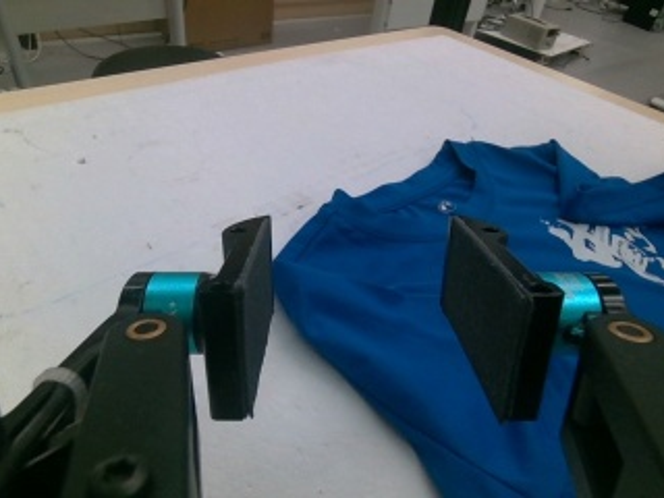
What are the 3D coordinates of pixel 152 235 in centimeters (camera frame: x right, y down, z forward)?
(-10.1, -0.8, 25.0)

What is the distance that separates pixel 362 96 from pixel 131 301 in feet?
1.269

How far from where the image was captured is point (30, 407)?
0.196 ft

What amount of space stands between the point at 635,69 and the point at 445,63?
3.070 metres

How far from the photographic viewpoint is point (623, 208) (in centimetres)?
32.0

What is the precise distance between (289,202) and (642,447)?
25.1 centimetres

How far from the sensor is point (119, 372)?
6.0cm

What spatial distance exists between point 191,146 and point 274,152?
6.0 centimetres

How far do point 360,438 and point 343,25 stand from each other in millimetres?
3007

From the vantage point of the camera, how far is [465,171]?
13.26 inches

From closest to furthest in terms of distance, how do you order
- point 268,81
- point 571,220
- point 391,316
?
1. point 391,316
2. point 571,220
3. point 268,81

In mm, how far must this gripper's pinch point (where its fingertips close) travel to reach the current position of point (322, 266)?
136

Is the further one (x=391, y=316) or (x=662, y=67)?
(x=662, y=67)

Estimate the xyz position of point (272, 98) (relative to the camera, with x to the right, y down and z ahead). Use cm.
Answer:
(-5.3, -13.5, 40.2)

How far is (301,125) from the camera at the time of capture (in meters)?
0.371

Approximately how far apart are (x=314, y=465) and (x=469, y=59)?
20.85 inches

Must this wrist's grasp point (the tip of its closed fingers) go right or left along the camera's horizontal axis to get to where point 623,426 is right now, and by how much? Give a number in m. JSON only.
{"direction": "right", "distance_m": 0.030}

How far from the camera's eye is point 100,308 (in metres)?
0.209

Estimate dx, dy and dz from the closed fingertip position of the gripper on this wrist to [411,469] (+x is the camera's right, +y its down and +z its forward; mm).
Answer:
(24, 83, 62)

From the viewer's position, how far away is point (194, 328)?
8.0cm

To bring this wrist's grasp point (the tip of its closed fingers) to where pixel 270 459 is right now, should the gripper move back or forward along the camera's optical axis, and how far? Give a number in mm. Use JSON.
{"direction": "forward", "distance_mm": 57}

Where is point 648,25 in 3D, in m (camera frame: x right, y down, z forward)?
(2.476, -1.748, 3.566)

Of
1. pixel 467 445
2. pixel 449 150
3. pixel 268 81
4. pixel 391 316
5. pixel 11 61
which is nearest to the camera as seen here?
pixel 467 445

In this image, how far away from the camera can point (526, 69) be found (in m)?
0.557

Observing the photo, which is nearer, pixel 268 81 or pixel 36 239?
pixel 36 239

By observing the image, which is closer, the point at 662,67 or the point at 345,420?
the point at 345,420

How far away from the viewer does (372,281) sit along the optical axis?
0.244 metres
